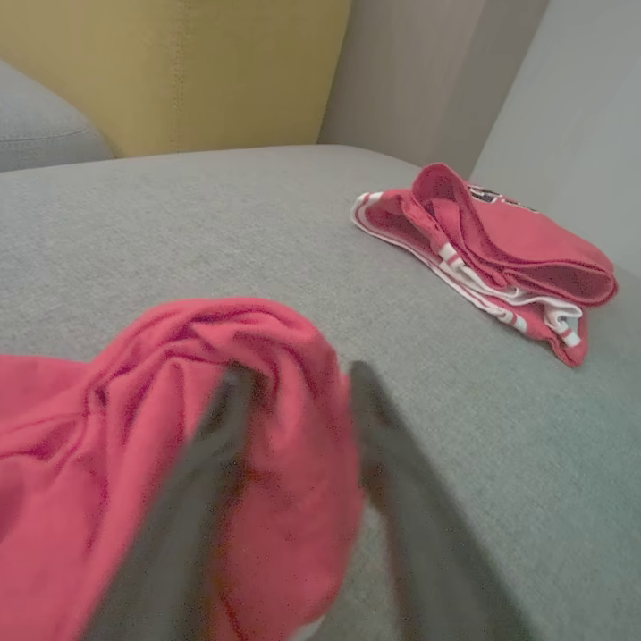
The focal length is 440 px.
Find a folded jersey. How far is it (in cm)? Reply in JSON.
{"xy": [512, 240], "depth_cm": 27.3}
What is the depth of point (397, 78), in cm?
62.2
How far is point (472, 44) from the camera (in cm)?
56.9
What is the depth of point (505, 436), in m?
0.21
